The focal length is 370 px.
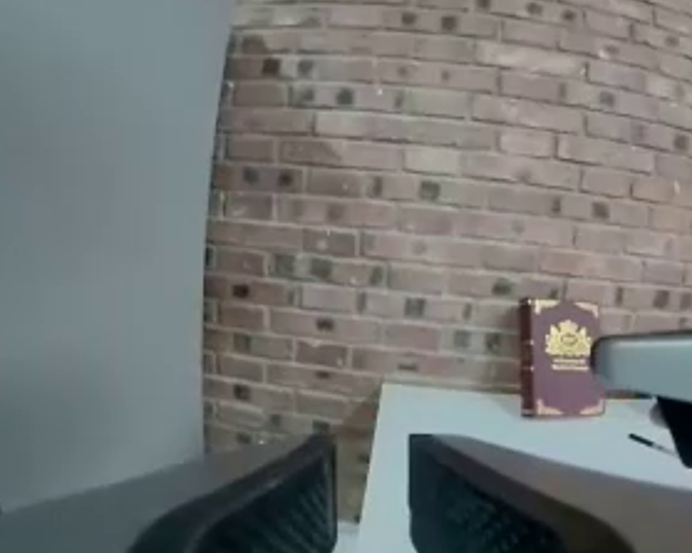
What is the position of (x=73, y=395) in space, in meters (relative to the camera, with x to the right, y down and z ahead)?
(-0.330, 0.148, 0.393)

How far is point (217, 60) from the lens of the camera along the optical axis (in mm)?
618

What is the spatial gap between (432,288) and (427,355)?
141 mm

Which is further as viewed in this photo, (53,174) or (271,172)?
(271,172)

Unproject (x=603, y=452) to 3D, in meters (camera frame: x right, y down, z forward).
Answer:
(0.414, 0.296, 0.506)

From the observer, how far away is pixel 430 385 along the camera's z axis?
2.494ft

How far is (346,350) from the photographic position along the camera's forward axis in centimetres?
77.3

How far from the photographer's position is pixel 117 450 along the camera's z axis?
47.9 cm

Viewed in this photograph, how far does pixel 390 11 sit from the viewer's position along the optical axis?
653 mm

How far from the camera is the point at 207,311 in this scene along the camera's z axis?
31.60 inches

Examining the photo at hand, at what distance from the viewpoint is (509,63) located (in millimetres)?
639

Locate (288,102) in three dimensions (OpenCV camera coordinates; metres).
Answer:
(-0.120, -0.354, 0.711)

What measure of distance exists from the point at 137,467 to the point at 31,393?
0.892 feet

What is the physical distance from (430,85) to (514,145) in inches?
8.12

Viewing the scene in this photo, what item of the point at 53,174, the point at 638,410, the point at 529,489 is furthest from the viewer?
the point at 638,410

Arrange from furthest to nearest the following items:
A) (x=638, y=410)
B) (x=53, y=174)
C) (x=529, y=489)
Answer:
1. (x=638, y=410)
2. (x=53, y=174)
3. (x=529, y=489)

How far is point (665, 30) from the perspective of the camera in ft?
1.86

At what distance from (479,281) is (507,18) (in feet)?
1.81

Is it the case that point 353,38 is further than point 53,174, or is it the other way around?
point 353,38

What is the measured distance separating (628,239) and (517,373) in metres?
0.37

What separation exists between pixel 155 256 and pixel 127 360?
16.1 cm

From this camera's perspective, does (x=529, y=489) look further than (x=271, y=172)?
No

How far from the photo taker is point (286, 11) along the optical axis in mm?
679
